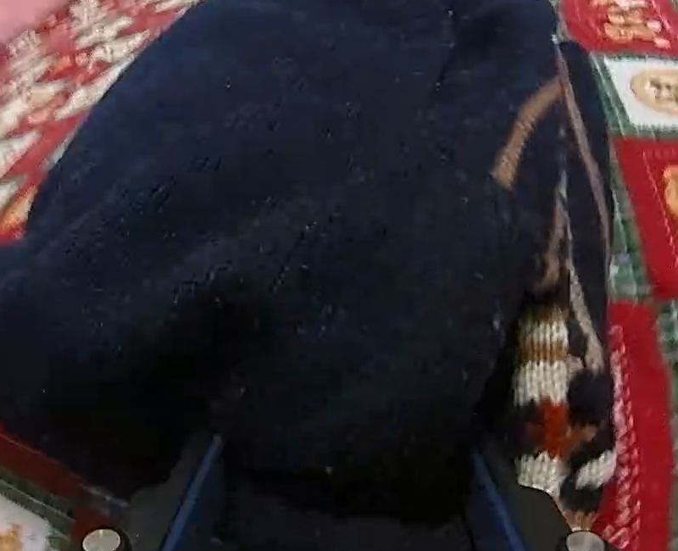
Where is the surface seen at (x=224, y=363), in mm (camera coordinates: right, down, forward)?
(-25, 19, 110)

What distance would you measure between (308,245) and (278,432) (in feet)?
0.132

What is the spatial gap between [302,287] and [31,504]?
14.4 cm

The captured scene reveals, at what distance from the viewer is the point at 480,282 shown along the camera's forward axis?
0.104 metres

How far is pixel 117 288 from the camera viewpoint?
114 mm

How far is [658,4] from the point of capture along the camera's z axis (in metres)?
0.312

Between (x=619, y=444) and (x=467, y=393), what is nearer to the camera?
(x=467, y=393)

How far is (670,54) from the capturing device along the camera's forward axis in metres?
0.252

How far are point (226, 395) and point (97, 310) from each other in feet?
0.120

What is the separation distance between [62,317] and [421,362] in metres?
0.084

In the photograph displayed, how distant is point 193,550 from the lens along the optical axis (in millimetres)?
81

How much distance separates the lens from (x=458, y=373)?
3.89 inches

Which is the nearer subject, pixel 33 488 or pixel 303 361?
pixel 303 361

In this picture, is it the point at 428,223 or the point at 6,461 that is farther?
the point at 6,461

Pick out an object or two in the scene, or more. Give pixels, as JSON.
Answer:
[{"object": "sweater", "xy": [300, 198]}]

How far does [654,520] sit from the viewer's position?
0.104m

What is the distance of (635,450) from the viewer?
0.386 feet

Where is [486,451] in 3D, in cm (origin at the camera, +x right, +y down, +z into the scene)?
(3.0, 3.5, 9.8)
